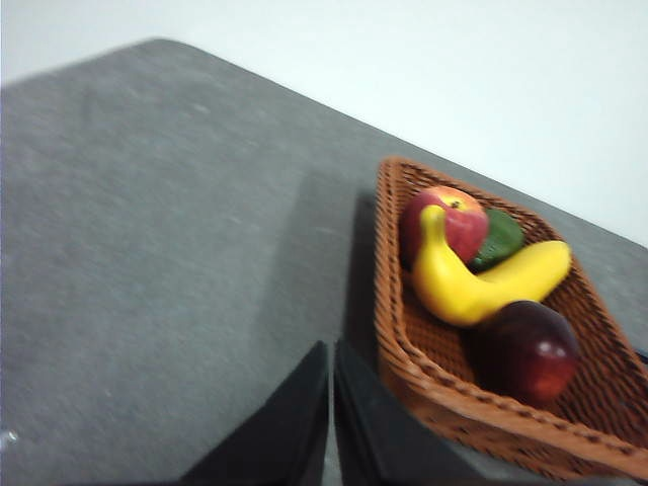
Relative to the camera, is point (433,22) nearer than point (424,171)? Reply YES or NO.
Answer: NO
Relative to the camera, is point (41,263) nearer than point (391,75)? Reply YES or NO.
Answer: YES
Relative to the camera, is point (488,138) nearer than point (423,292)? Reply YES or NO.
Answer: NO
